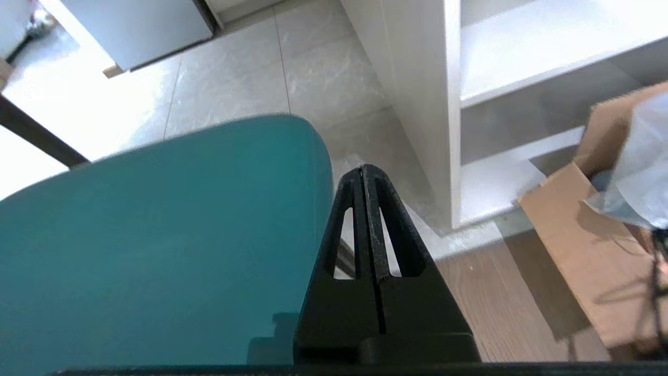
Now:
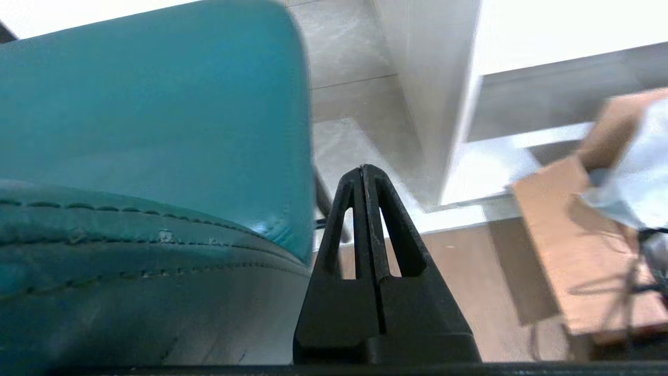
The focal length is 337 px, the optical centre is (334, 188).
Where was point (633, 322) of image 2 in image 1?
[663, 328]
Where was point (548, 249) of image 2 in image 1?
[566, 260]
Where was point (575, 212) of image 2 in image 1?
[585, 220]
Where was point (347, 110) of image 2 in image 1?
[351, 148]
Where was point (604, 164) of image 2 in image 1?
[605, 167]
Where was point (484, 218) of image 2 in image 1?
[500, 235]
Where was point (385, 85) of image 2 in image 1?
[384, 118]
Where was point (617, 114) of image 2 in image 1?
[606, 117]
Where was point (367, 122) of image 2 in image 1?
[372, 157]
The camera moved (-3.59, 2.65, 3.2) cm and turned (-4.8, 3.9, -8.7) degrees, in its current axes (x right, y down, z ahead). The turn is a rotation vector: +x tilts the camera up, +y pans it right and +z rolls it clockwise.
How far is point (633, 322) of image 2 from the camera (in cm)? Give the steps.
Match in image 1: (663, 328)
Lens distortion: too large to triangulate
Depth by eye ≈ 51.2 cm
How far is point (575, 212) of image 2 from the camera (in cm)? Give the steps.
Match in image 1: (585, 220)
Lens distortion: small
Without the rotation = (585, 220) rotated by (4.8, -3.9, 8.7) degrees = (544, 225)
Shift in x = 544 - 575 = -31 px
Pixels from centre = 544 - 334 = 210 px
Depth = (focal length · move right - pixels from centre · move ahead) / shift = (337 · (-3.59) - 210 · 3.2) / (-31) = (-1209.83 - 672) / (-31) = -1881.83 / (-31) = 60.7 cm
